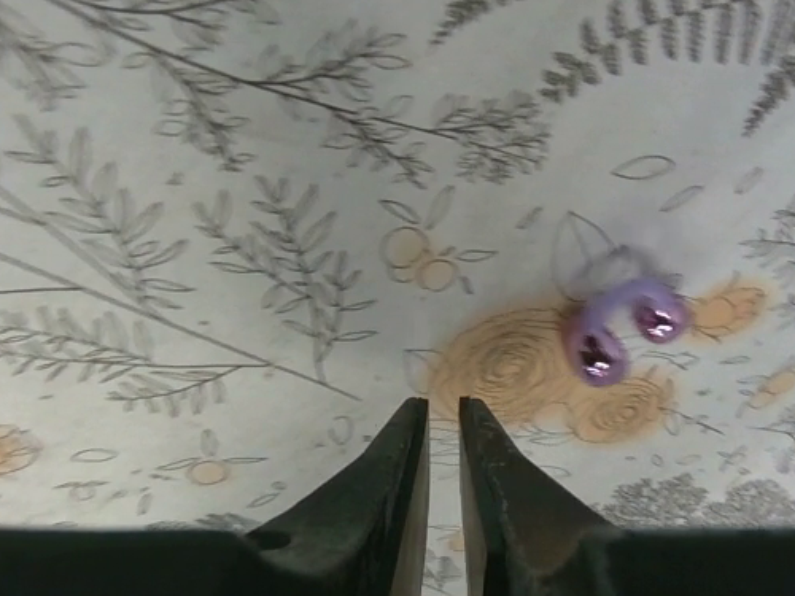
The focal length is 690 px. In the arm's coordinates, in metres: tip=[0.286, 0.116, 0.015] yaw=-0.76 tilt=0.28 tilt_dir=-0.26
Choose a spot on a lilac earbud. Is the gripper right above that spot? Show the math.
Lilac earbud: pixel (597, 352)
Going straight down, the gripper lands at: (429, 368)
Gap right in the picture ≈ 0.040 m
Gap up in the picture ≈ 0.000 m
Picture right, in the arm's axes = (cos(yaw), sin(yaw)) = (cos(-0.76), sin(-0.76)) = (0.725, -0.689)
Picture up, in the arm's axes = (-sin(yaw), cos(yaw)) = (0.689, 0.725)
Move = gap right * picture right + gap up * picture up = 0.040 * (0.725, -0.689) + 0.000 * (0.689, 0.725) = (0.029, -0.028) m
Goal = tip + move = (0.286, 0.116) + (0.029, -0.028) = (0.315, 0.088) m
Length of the move = sqrt(0.029^2 + (-0.028)^2) = 0.040 m
Lined up (within 0.02 m)? 0.040 >= 0.02, so no
